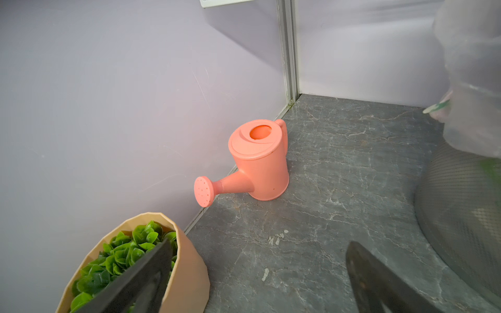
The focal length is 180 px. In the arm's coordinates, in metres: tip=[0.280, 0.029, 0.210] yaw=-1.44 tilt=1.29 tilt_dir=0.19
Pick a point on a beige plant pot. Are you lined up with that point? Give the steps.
Beige plant pot: at (186, 292)
Where the gripper would land if lowered straight down: below the image
Error right in the image ≈ -0.102 m
Error up in the image ≈ 0.013 m
Image right, in the arm's axes = (cos(yaw), sin(yaw)) = (cos(-1.44), sin(-1.44)) = (0.130, -0.991)
Image up, in the arm's axes = (-sin(yaw), cos(yaw)) = (0.991, 0.130)
Move = error right × image right + error up × image up = -0.102 × (0.130, -0.991) + 0.013 × (0.991, 0.130) = (0.000, 0.103) m
Goal = tip + move = (0.280, 0.029) + (0.000, 0.103) = (0.280, 0.132) m
Distance to move = √(0.000² + 0.103²) = 0.103 m
Lined up (within 0.02 m)? 0.103 ≥ 0.02, so no
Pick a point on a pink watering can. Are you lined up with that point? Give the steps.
Pink watering can: at (258, 140)
Where the gripper would land if lowered straight down: below the image
Error right in the image ≈ -0.006 m
Error up in the image ≈ 0.195 m
Image right, in the arm's axes = (cos(yaw), sin(yaw)) = (cos(-1.44), sin(-1.44)) = (0.130, -0.991)
Image up, in the arm's axes = (-sin(yaw), cos(yaw)) = (0.991, 0.130)
Move = error right × image right + error up × image up = -0.006 × (0.130, -0.991) + 0.195 × (0.991, 0.130) = (0.192, 0.031) m
Goal = tip + move = (0.280, 0.029) + (0.192, 0.031) = (0.472, 0.060) m
Distance to move = √(0.192² + 0.031²) = 0.194 m
Lined up (within 0.02 m)? 0.194 ≥ 0.02, so no
